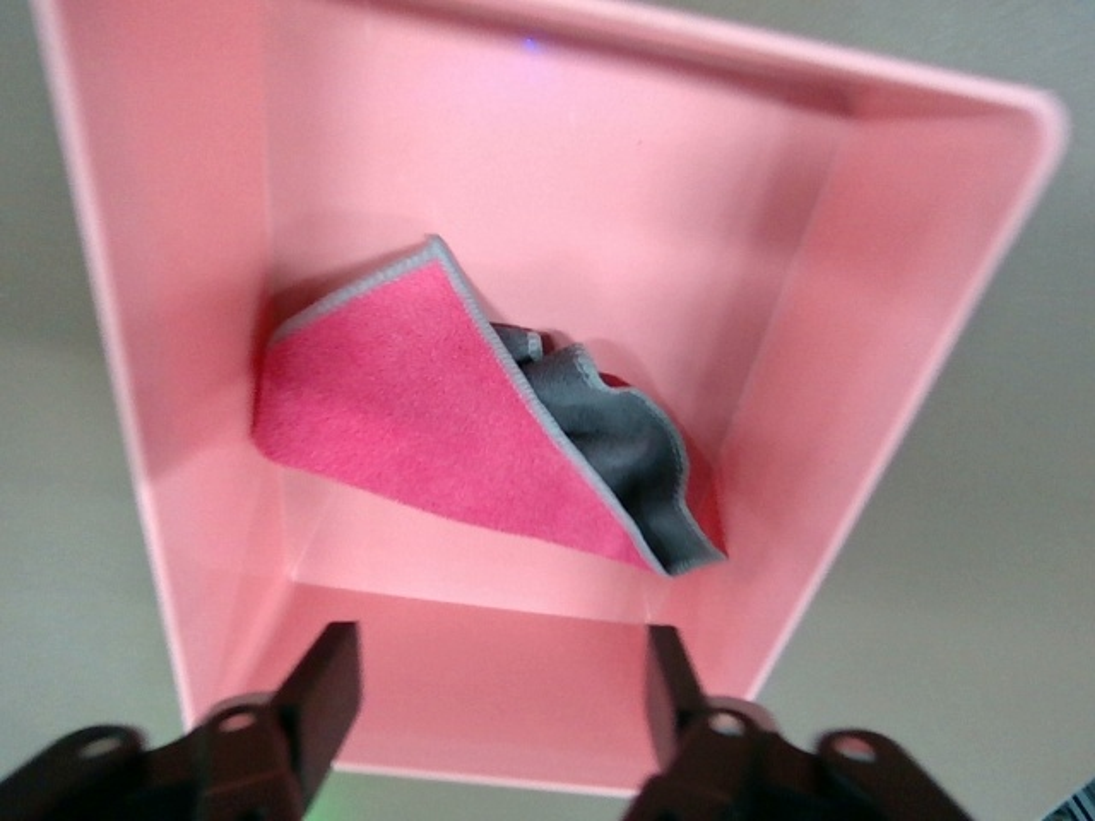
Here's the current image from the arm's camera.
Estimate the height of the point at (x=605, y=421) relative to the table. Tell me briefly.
It's 1.7 cm up.
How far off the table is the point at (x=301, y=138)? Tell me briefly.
It's 0.0 cm up.
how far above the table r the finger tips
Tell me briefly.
I'd estimate 16.6 cm.
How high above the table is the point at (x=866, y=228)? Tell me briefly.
It's 3.8 cm up.
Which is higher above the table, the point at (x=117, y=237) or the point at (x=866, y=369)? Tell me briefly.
It's the point at (x=117, y=237).
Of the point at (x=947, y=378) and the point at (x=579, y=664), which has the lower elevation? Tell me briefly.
The point at (x=947, y=378) is lower.
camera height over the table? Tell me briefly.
It's 27.3 cm up.
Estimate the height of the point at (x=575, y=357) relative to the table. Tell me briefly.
It's 2.1 cm up.
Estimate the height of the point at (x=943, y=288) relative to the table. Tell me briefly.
It's 8.9 cm up.
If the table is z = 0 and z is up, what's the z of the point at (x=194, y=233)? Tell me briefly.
It's 5.5 cm up.
